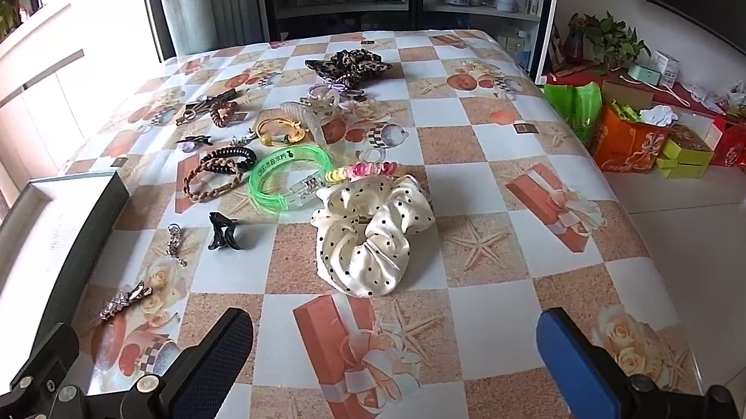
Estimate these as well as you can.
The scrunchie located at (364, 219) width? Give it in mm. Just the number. 77
